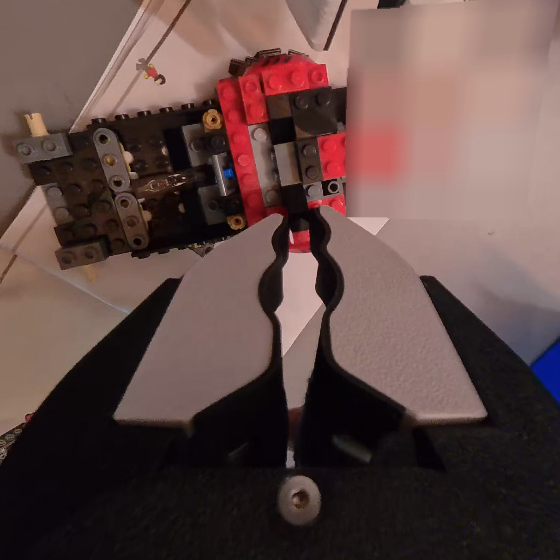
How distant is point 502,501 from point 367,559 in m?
0.02

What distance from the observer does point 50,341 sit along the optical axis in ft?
0.60

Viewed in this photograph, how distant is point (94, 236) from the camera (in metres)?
0.15

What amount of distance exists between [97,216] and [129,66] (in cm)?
5.9

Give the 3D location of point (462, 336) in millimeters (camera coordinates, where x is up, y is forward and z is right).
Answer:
(-11, 77, 39)

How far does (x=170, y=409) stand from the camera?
69 millimetres

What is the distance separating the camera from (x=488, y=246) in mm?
185

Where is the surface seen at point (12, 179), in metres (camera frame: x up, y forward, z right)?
(0.041, 0.152, -0.105)

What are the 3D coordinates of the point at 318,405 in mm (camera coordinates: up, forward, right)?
(-65, 205, 22)

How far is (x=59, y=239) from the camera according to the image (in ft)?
0.49

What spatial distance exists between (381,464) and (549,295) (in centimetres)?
20.0

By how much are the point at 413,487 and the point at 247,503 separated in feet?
0.07

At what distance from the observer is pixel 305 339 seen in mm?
198

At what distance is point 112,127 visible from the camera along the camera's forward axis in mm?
139

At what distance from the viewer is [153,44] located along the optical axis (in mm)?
134

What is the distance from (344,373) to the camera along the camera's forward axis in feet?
0.23
